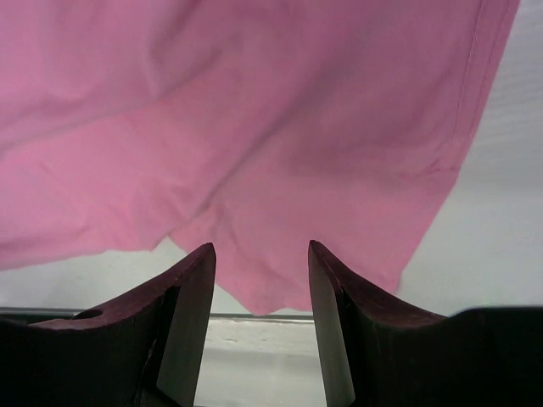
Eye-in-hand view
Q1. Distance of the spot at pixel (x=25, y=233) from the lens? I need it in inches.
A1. ~12.3 in

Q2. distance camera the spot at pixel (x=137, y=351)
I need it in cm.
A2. ~6.5 cm

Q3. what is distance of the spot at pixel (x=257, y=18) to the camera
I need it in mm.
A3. ~130 mm

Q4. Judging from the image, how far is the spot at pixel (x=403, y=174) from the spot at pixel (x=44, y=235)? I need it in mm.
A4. ~313 mm

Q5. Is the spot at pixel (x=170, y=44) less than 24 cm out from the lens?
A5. Yes

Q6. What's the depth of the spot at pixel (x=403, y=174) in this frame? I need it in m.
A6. ~0.175 m

